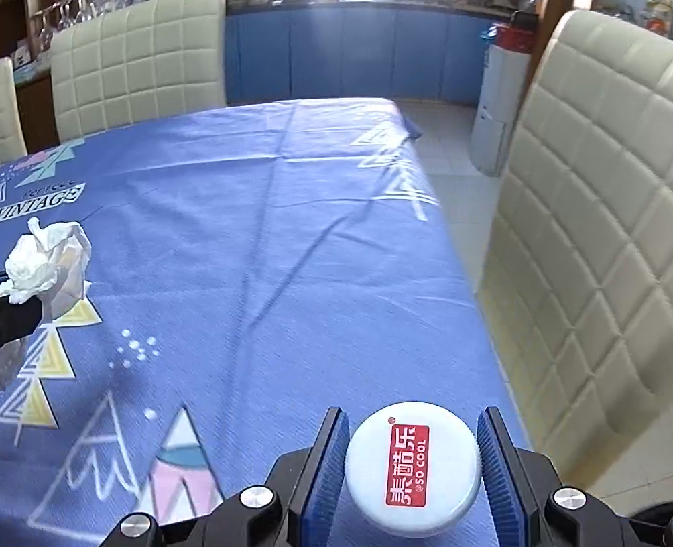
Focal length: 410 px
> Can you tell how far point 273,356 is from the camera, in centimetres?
23.6 cm
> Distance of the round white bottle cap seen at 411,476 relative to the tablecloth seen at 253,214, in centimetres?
28.2 cm
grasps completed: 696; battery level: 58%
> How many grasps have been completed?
696 grasps
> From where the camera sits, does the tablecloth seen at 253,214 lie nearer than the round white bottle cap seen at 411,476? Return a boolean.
false
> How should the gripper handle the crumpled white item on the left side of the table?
It should pinch it lightly, since it looks soft and thin and could tear.
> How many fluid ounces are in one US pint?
One US pint contains 16 US fluid ounces.
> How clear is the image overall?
The image is fairly clear and well lit, though it looks a little soft and has some wide-angle distortion.
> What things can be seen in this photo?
There is a table with a patterned cloth, padded chairs, a round object with a printed label between gripper fingers, crumpled white tissue, and cabinets in the background.
